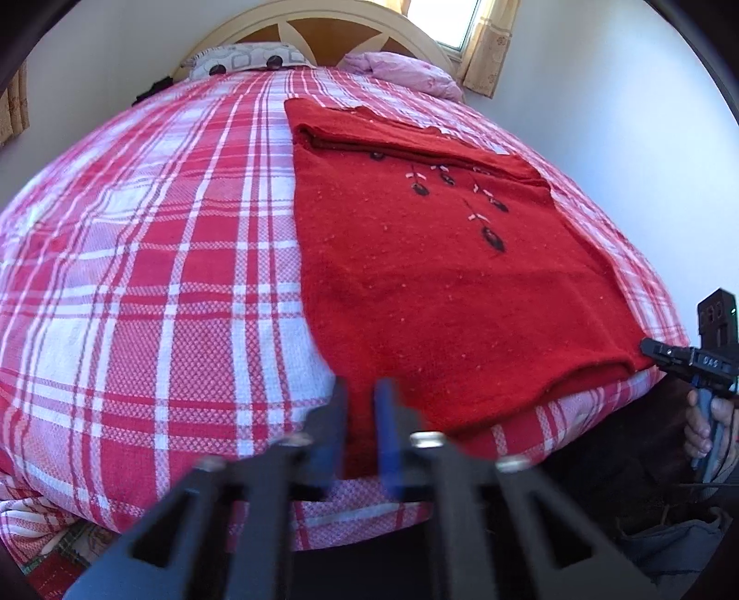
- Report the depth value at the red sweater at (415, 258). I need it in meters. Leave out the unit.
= 0.183
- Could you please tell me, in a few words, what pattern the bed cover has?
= Red and white plaid
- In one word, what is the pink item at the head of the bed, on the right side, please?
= Pillow
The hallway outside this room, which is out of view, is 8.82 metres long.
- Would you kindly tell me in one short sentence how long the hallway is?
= The hallway is 8.82 metres long.
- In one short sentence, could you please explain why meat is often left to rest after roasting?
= Resting helps the meat keep more of its juices when it is cut.
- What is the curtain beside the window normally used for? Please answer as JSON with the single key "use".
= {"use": "blocking light and giving privacy"}
